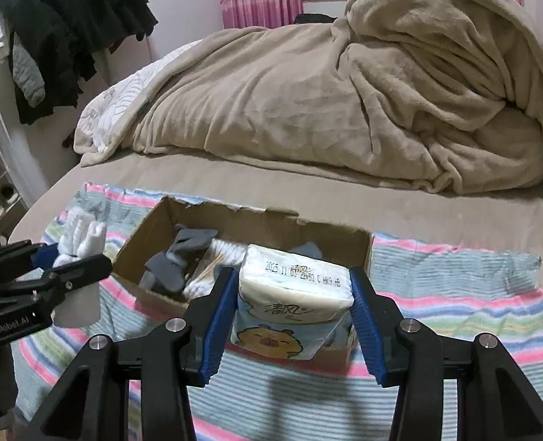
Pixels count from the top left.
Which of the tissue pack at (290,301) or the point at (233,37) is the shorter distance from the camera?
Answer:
the tissue pack at (290,301)
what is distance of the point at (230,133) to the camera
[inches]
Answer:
19.6 in
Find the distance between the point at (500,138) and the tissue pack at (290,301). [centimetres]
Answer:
46.9 cm
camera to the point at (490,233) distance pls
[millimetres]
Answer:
325 mm
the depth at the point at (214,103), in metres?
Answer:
0.495 m
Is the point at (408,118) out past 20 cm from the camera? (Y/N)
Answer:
Y
